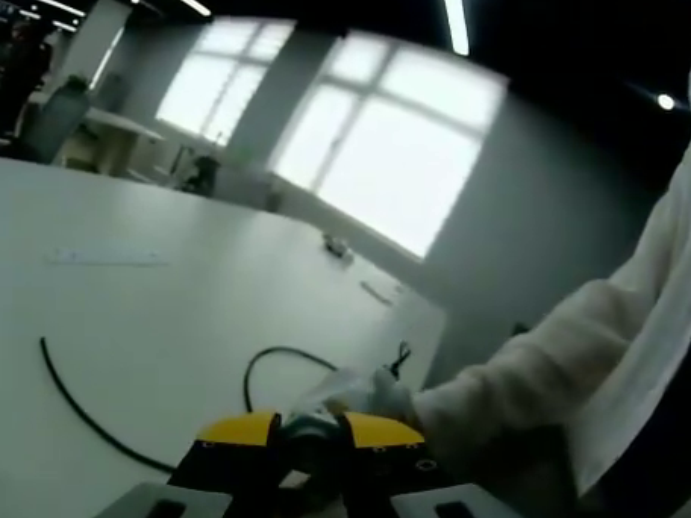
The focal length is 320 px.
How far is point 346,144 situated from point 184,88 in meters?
2.46

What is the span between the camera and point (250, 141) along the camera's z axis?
116.09 inches

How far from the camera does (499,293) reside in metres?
2.16

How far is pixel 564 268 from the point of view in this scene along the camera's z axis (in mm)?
1965

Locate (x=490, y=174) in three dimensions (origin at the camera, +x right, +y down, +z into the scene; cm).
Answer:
(109.7, -62.8, 218.4)

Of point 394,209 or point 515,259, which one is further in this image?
point 394,209

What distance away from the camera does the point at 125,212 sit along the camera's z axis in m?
0.71

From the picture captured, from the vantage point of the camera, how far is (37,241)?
1.206 ft

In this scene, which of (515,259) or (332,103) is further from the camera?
(332,103)

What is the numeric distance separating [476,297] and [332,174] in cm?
154.2

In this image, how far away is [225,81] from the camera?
10.115ft

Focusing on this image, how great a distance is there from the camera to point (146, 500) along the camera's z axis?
0.04 meters

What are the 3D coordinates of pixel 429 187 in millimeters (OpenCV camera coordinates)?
(663, -559, 2407)

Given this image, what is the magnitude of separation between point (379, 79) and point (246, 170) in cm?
153.4

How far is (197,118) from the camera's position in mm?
3222

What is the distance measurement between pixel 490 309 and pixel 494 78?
1.86 meters

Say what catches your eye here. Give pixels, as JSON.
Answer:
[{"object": "small grey cable gland", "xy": [309, 435]}]

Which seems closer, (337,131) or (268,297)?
(268,297)
